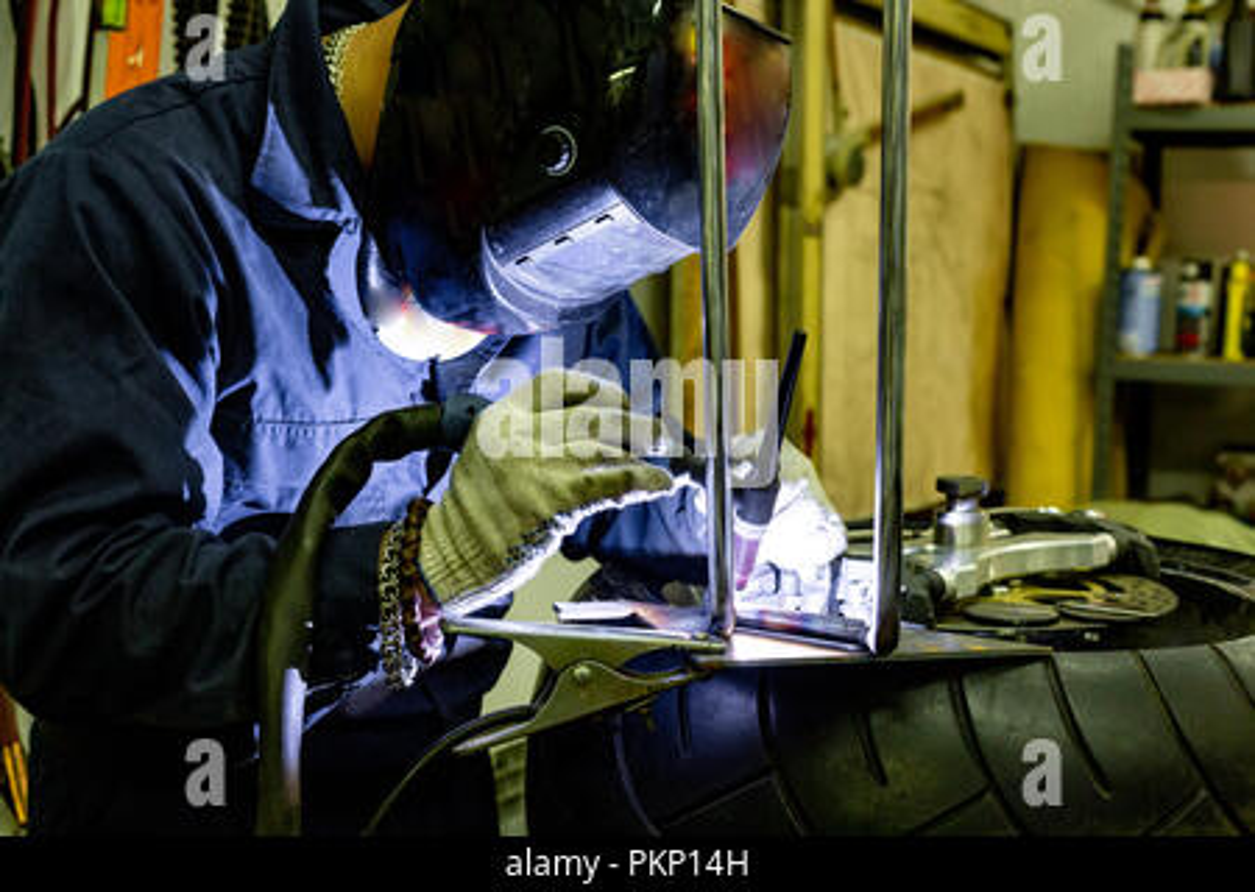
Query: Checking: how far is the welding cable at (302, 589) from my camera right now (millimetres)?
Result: The depth is 1118 mm.
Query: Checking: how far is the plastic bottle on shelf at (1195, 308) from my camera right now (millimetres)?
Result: The depth is 3054 mm.
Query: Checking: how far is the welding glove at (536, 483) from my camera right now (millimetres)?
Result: The depth is 1213 mm.
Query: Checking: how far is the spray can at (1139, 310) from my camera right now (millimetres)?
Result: The depth is 3088 mm.
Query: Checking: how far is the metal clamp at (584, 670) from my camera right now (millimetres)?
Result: The depth is 1092 mm.
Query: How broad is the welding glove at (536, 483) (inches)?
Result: About 4.2 in, judging by the image.
